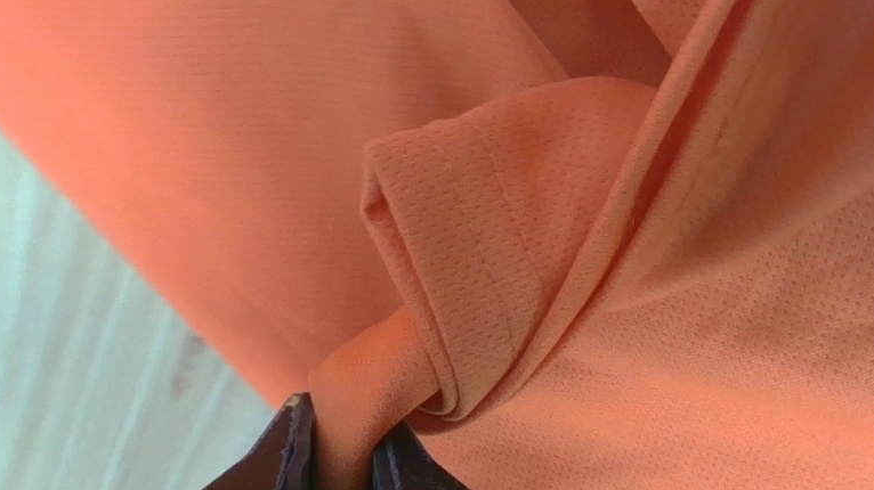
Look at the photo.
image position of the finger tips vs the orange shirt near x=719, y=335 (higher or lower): Lower.
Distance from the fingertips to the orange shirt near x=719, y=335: 2.8 inches.
